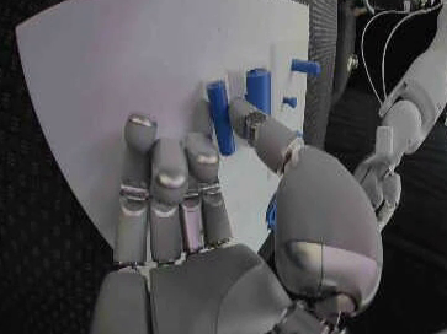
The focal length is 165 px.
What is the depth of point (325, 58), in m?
0.43
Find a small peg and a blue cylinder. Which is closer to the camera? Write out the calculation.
Small peg: pixel (302, 65), depth ~ 22.6 cm
Blue cylinder: pixel (259, 91), depth ~ 14.9 cm
Compare the depths: 14.9 < 22.6
Closer: blue cylinder
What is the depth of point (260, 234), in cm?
32.9
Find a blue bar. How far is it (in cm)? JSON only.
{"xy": [223, 116], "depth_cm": 13.9}
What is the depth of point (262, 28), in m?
0.18
